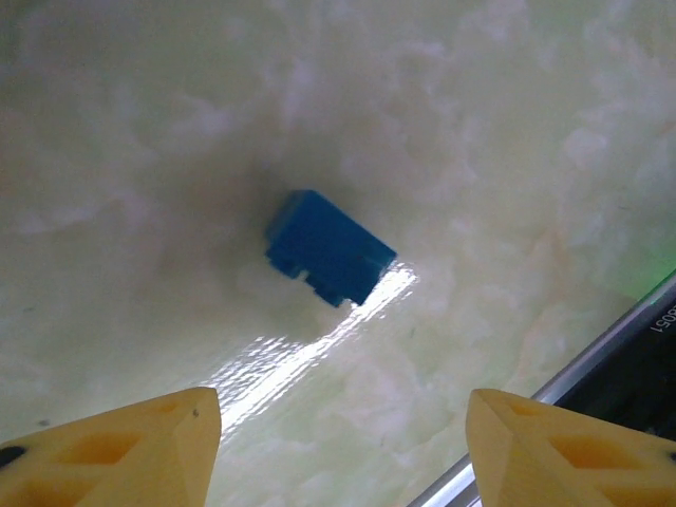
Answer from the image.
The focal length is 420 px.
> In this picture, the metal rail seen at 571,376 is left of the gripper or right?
Right
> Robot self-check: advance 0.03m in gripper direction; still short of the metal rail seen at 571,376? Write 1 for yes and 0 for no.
1
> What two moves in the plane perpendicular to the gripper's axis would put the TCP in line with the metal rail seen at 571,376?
Right: 0.103m, down: 0.067m
